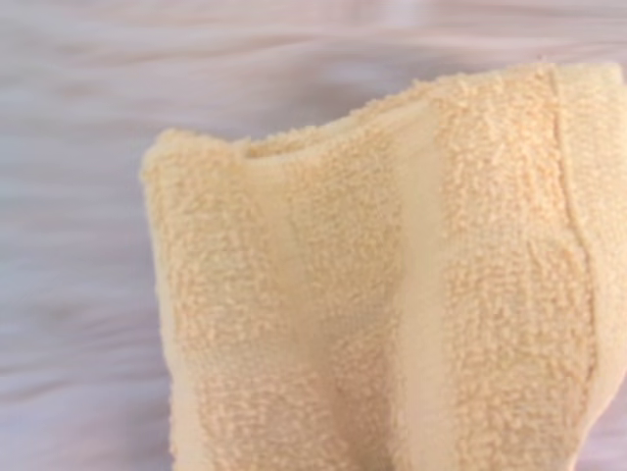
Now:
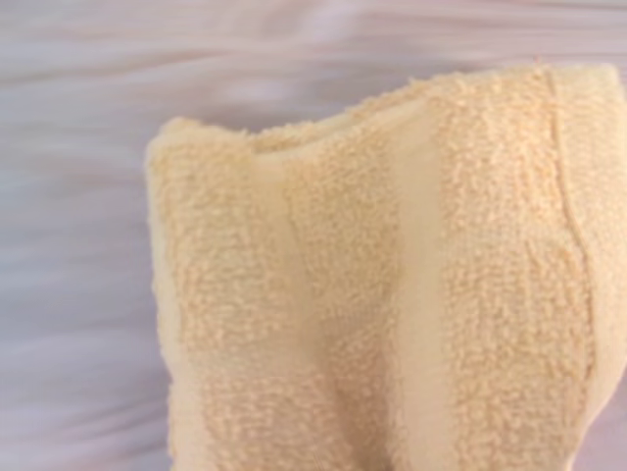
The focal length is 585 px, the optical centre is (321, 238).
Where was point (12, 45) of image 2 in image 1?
[128, 30]
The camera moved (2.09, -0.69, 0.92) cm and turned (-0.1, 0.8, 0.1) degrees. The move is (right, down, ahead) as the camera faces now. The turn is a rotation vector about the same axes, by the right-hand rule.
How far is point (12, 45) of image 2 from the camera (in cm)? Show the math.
Same point in image 1: (128, 30)
Lens distortion: small
Without the rotation = (128, 30) rotated by (0.1, -0.8, -0.1) degrees = (118, 28)
Parallax in x = 118 − 12 = 106 px
Pixels from centre = 118 − 321 = -203 px
Depth = (focal length × move right − pixels from centre × move ahead) / parallax = (585 × 2.09 − (-203) × 0.92) / 106 = (1222.65 − (-186.76)) / 106 = 1409.41 / 106 = 13.3 cm
